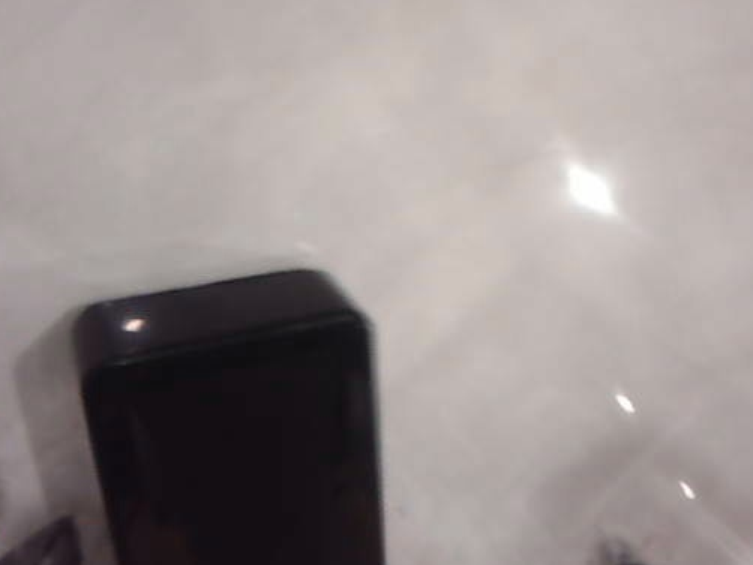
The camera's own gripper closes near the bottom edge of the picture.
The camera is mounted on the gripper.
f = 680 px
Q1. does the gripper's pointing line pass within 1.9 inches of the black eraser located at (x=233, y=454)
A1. yes

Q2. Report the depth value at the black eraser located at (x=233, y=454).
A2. 4.9 inches

